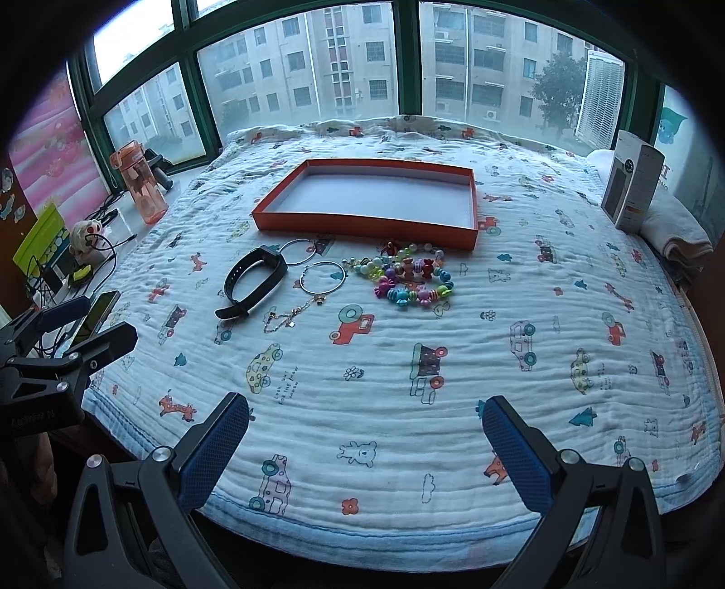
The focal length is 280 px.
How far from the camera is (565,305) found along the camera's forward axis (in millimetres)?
244

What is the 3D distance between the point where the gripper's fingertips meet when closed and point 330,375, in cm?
9.8

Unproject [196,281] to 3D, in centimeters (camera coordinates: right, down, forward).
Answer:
(-22.1, -4.2, 31.8)

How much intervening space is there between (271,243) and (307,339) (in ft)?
0.553

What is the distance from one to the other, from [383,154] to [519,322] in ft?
1.428

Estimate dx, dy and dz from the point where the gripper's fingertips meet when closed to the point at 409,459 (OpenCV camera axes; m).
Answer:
(0.030, 0.065, 0.044)

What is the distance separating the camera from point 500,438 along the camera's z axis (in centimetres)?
8.6

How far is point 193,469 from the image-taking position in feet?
0.198

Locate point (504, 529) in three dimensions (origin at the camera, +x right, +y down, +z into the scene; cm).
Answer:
(9.4, 14.5, 12.6)

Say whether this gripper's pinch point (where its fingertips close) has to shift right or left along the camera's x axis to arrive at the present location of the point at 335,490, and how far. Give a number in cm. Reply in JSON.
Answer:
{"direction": "left", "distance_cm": 2.0}

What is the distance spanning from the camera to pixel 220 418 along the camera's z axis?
82 millimetres

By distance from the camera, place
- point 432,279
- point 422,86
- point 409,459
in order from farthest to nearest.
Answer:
point 422,86
point 432,279
point 409,459

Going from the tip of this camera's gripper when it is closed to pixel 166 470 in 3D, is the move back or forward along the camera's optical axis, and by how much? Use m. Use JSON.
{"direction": "back", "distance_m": 0.075}

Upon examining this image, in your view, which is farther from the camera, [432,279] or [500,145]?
[500,145]

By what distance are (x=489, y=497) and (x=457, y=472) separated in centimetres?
3.1

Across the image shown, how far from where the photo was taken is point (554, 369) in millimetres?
203

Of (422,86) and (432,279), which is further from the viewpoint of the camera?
(422,86)

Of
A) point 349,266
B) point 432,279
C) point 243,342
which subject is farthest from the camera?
point 349,266

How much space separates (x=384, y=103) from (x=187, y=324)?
659mm

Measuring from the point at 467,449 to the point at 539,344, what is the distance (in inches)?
4.79

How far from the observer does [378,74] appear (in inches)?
19.36

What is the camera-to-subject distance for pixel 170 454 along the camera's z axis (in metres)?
0.060

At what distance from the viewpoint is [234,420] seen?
91 millimetres

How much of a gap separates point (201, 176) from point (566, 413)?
80.0cm

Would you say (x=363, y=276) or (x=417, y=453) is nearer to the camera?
(x=417, y=453)

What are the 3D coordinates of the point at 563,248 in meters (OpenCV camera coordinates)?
(0.271, -0.088, 0.301)

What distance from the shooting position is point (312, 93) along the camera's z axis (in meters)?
0.553
